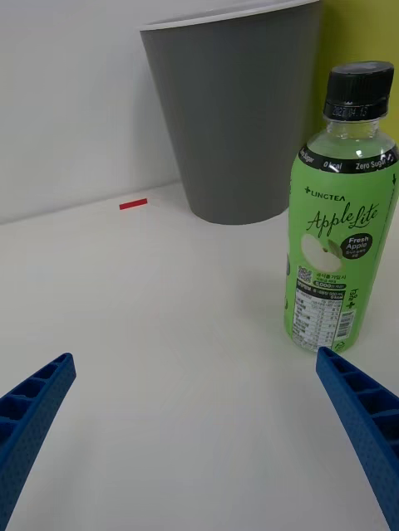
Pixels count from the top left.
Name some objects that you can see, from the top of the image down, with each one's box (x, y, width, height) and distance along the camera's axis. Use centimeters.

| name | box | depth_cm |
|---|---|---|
| gray trash bin | [140, 0, 181, 224] | 31.5 |
| green bottle | [284, 61, 115, 291] | 17.4 |

